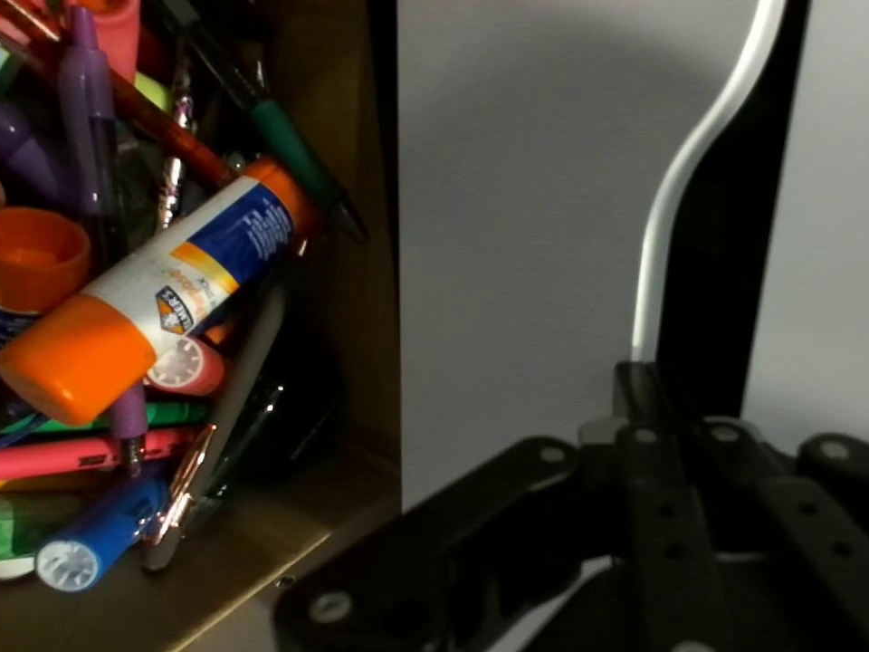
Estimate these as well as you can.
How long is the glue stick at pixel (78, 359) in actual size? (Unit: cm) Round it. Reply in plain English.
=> It measures roughly 10 cm.
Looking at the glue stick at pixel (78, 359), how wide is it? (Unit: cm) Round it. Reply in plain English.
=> Around 3 cm, I'd say.
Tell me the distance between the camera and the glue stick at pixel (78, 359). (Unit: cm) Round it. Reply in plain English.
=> 17 cm, roughly.
